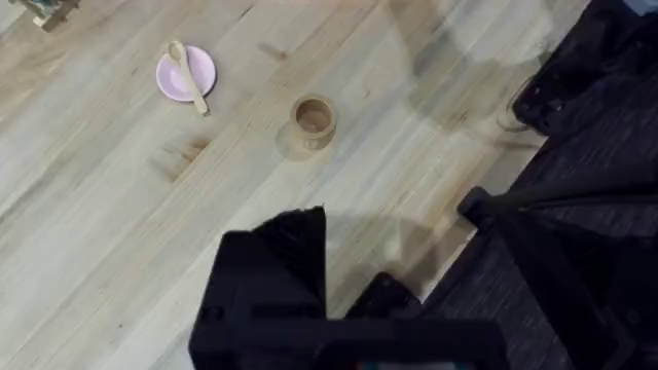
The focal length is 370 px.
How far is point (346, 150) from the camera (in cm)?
51.6
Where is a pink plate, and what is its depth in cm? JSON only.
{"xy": [170, 78], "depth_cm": 51.2}
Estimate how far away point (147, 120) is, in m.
0.507
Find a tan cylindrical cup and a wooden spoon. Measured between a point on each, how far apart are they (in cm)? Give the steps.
Tan cylindrical cup: pixel (312, 114), depth ≈ 48.6 cm
Wooden spoon: pixel (177, 49), depth ≈ 51.0 cm
Offset across the image ≈ 20.7 cm
Depth offset = 51.0 - 48.6 = 2.4 cm
Total distance = sqrt(offset across the image^2 + depth offset^2) = sqrt(20.7^2 + 2.4^2) = 20.8 cm
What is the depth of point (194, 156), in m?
0.504
